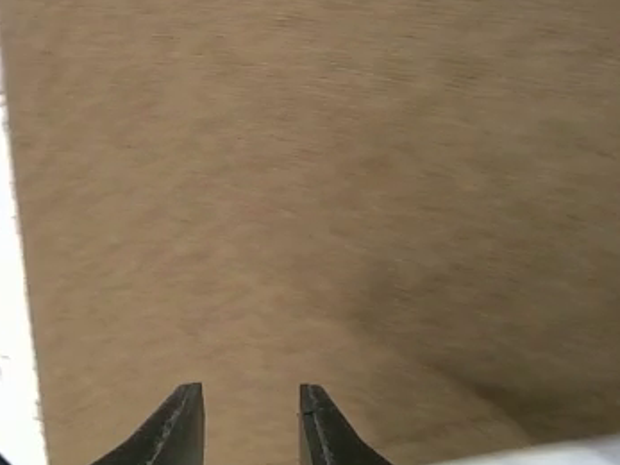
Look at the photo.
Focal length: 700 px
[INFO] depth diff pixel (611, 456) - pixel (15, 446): -20.2 centimeters
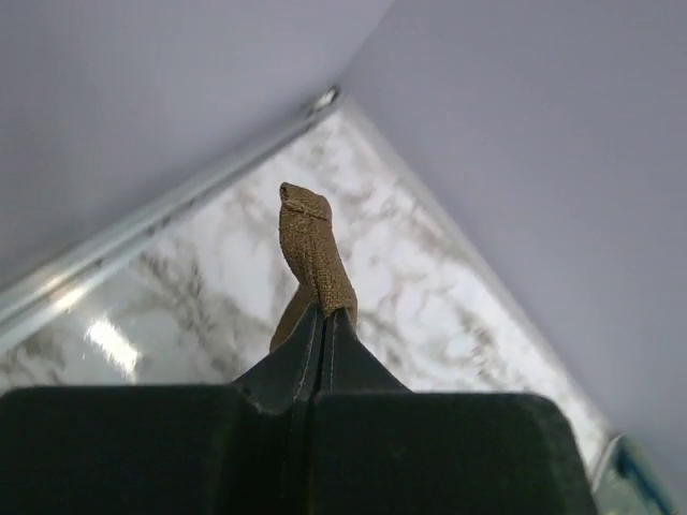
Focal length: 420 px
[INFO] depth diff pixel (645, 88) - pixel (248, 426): 38.6 centimeters
